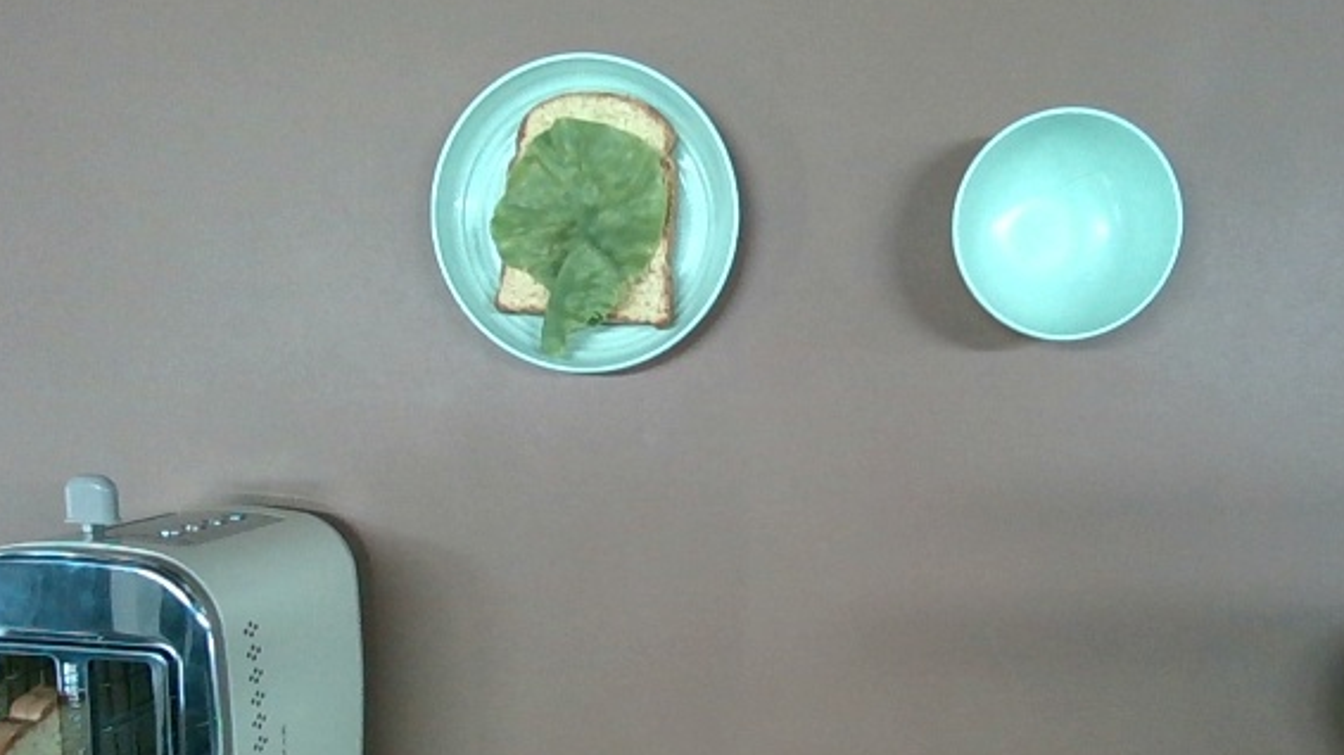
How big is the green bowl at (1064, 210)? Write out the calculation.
Actual size ~ 13.6 cm
Edge pixels: (1067, 108), (1067, 338)
Size in the image = 338 - 108 = 230 px
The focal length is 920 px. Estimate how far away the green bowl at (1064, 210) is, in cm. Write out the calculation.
Distance = focal length * actual size / size in the image = 920 * 13.6 / 230 = 54.4 cm
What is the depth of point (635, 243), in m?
0.579
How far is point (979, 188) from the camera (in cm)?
56.5
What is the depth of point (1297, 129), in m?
0.579
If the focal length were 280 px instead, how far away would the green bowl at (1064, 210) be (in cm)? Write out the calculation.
Distance = focal length * actual size / size in the image = 280 * 13.6 / 230 = 16.6 cm
